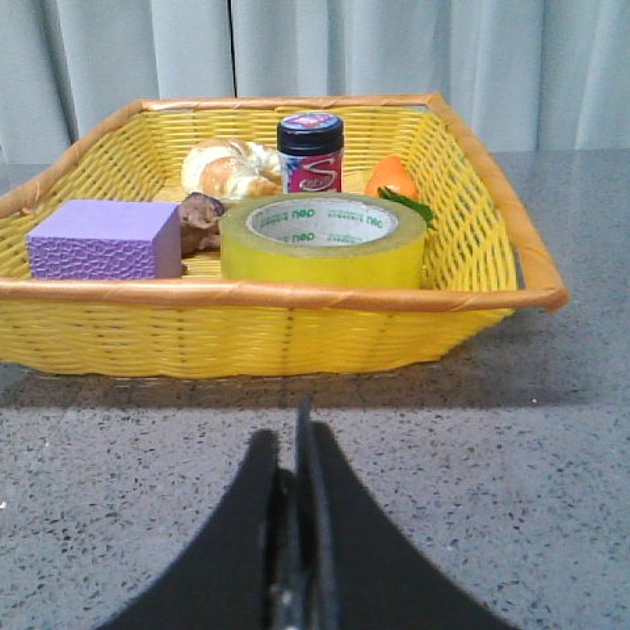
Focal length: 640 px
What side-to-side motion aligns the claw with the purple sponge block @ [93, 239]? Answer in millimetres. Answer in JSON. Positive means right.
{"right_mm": -95}

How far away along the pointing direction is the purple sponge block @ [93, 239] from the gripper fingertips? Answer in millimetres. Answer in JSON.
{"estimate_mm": 206}

